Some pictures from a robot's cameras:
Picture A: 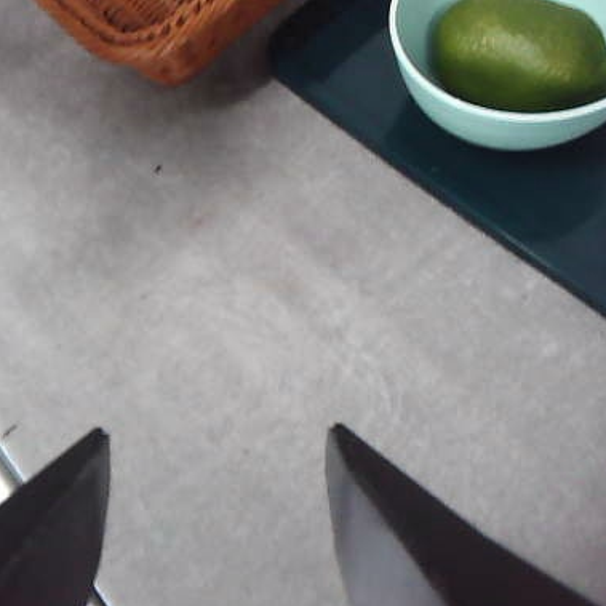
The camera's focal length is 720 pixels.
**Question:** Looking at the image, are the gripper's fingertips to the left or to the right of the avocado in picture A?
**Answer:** Left

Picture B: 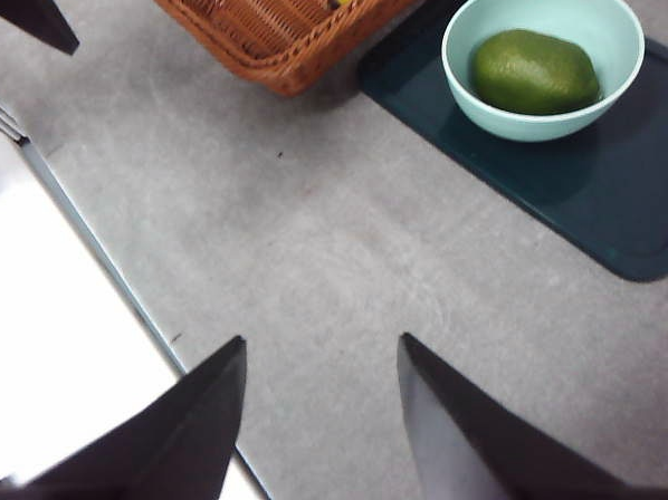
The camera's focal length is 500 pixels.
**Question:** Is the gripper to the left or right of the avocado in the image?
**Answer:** Left

